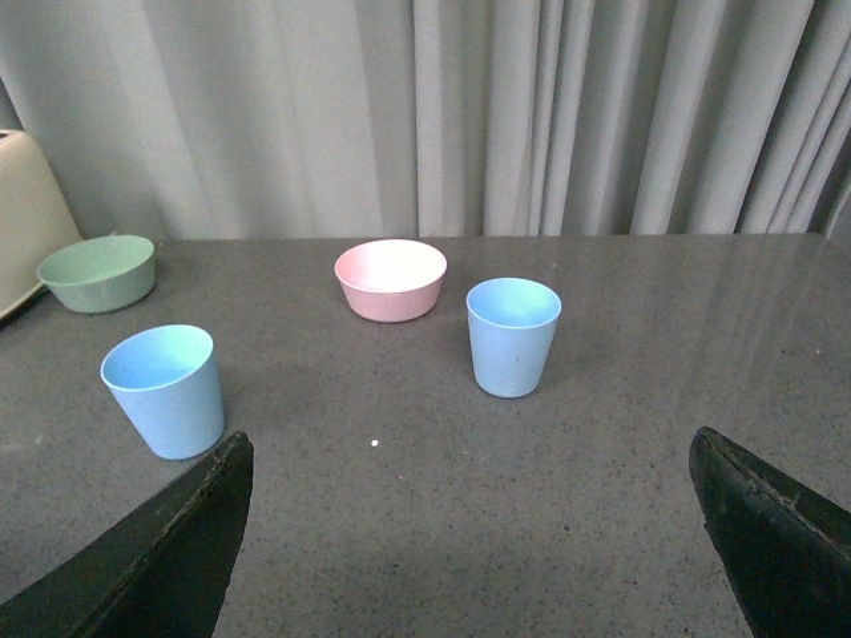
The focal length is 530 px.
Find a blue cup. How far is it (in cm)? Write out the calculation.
Location: (512, 313)
Edge pixels: (513, 278), (513, 396)
Span in pixels = 396 - 278 = 118 px
Real span ≈ 10.4 cm
Distance from the camera = focal length · real span / span in pixels = 530 · 10.4 / 118 = 46.7 cm
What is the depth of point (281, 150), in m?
0.694
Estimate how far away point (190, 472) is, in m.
0.084
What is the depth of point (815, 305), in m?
0.584
